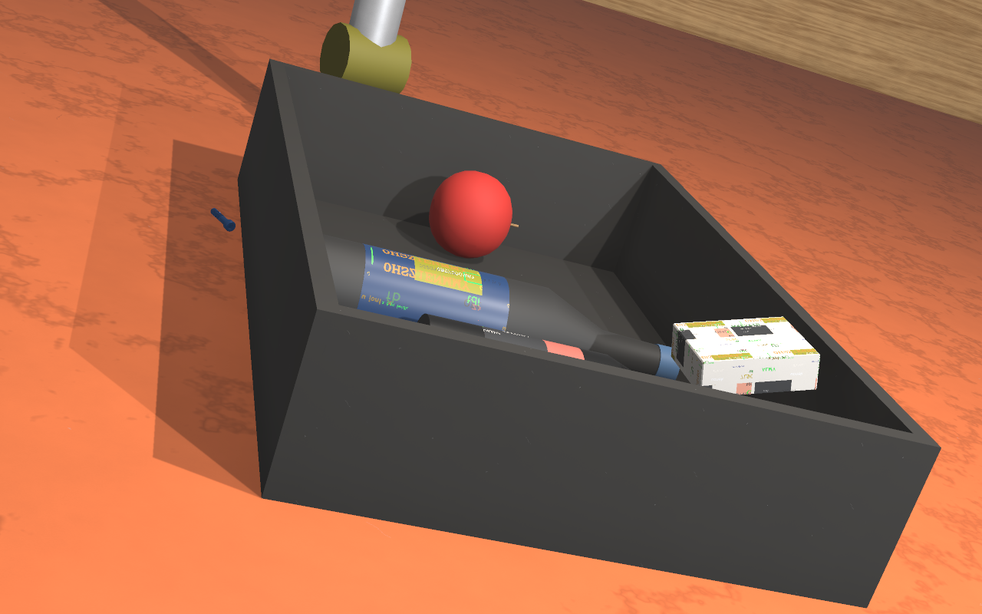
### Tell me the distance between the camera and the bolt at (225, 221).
4.0 ft

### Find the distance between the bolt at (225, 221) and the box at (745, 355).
1.6 ft

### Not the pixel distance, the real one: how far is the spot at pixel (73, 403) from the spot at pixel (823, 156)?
6.4 ft

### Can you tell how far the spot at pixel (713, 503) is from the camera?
2.9 ft

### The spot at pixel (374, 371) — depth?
2.6 ft

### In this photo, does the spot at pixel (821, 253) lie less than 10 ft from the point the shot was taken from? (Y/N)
Y

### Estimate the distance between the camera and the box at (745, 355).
3.2 ft

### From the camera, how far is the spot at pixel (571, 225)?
4.7 ft

